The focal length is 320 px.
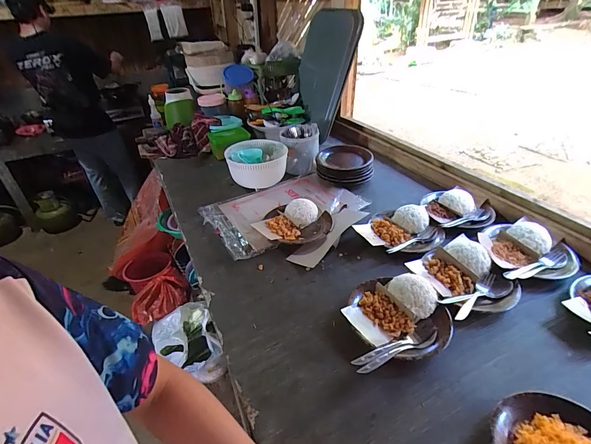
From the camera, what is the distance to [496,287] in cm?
65.4

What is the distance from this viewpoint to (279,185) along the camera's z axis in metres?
1.07

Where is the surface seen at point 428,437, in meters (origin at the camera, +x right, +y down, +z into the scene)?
(0.194, 0.314, 0.463)

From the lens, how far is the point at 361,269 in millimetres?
742

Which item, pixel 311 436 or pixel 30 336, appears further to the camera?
pixel 311 436

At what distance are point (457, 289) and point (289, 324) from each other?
35.3 cm

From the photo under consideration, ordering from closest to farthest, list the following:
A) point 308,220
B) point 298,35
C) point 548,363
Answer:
point 548,363 → point 308,220 → point 298,35

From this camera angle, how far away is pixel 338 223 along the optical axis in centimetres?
85.4

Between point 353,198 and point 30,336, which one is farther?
point 353,198

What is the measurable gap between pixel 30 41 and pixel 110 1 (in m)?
0.67

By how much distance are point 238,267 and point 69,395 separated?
0.53 m

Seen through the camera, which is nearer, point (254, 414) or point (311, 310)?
point (254, 414)

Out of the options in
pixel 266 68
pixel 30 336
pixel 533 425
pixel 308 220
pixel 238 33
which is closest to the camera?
pixel 30 336

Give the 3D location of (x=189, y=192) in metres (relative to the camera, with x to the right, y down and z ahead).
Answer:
(-0.350, -0.097, 1.052)

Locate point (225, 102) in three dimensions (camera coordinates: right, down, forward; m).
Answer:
(-0.324, -0.548, 1.464)

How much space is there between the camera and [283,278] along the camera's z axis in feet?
2.40

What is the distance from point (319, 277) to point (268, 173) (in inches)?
16.45

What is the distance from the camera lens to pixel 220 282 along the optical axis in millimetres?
738

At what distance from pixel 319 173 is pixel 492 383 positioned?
29.02 inches

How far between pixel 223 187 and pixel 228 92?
1.993ft

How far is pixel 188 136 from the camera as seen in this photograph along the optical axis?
1365 millimetres

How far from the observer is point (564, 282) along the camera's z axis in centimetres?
66.4

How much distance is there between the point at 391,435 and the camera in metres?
0.47
